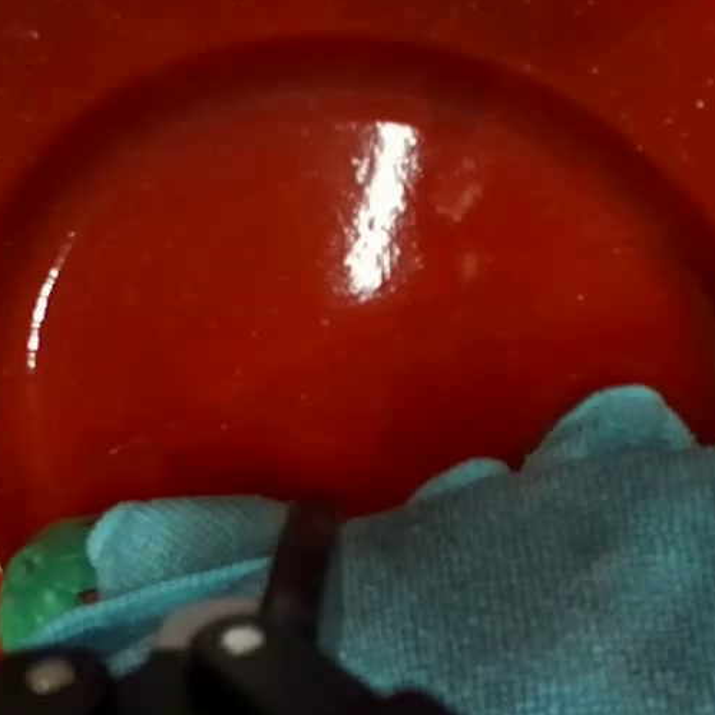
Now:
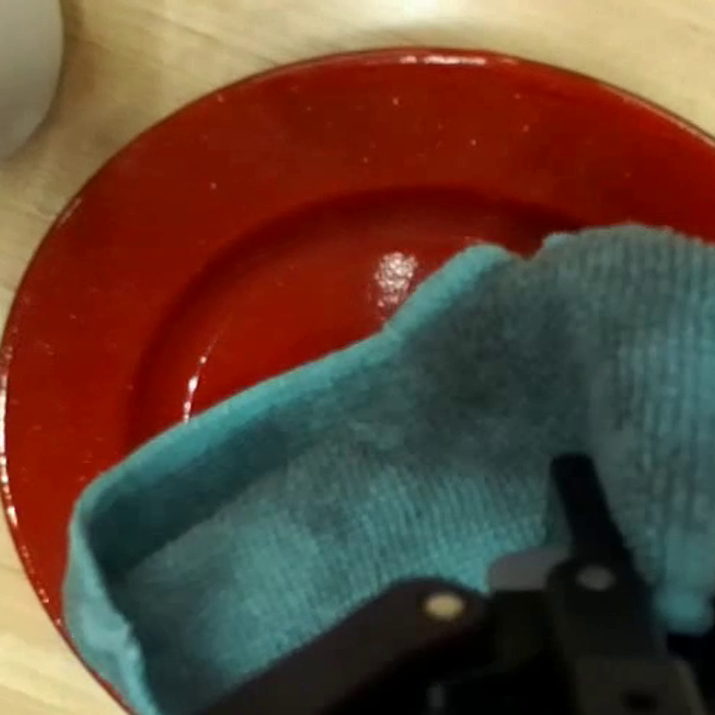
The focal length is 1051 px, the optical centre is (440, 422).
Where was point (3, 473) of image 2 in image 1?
out of view
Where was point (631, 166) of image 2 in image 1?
out of view
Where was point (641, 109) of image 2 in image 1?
out of view
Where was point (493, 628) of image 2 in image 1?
on the gripper
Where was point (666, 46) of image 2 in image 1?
out of view
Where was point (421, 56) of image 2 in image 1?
out of view
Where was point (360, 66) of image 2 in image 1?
out of view
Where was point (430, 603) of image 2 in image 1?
on the gripper
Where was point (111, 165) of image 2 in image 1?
out of view
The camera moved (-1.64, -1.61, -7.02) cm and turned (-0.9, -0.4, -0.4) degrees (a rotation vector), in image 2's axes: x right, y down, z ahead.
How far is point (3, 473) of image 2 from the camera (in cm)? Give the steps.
Match in image 1: out of view, so can't triangulate
Depth ≈ 31.0 cm
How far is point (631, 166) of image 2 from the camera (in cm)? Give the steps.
Match in image 1: out of view, so can't triangulate
Depth ≈ 24.7 cm
